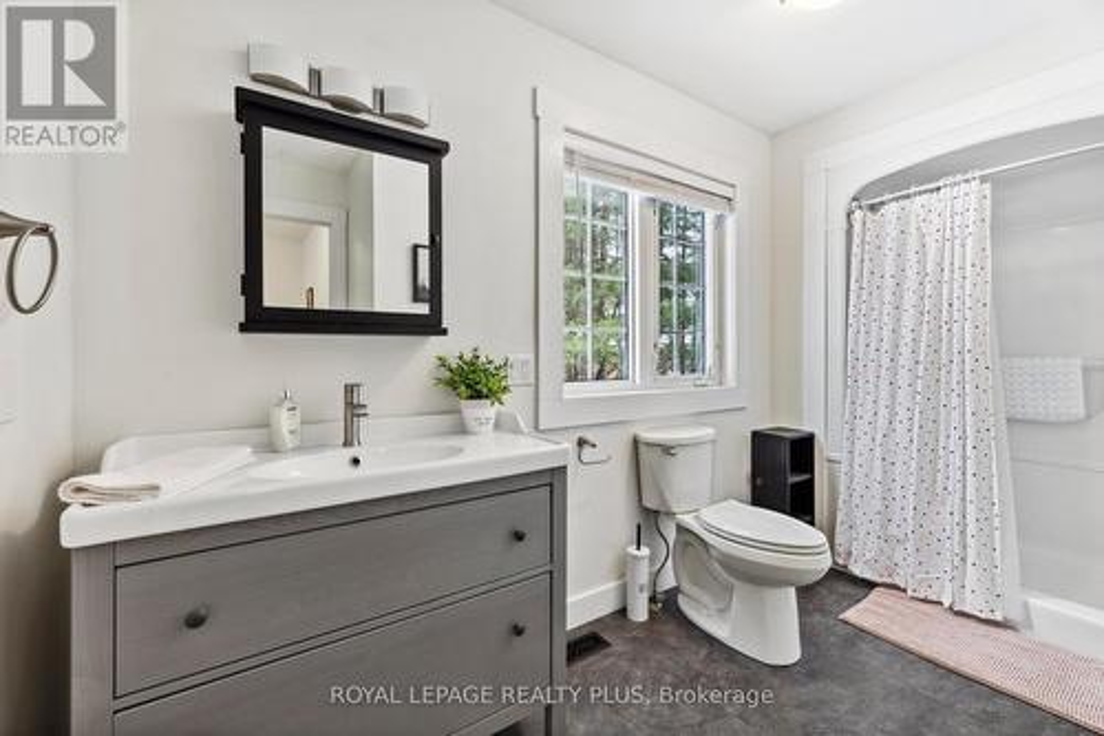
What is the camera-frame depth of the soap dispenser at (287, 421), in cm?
134.3
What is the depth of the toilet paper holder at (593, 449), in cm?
206.4
